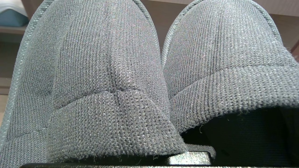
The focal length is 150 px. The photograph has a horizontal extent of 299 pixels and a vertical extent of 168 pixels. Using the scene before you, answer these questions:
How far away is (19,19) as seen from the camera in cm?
67.0

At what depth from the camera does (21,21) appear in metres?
0.676

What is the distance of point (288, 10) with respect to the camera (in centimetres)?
60.7
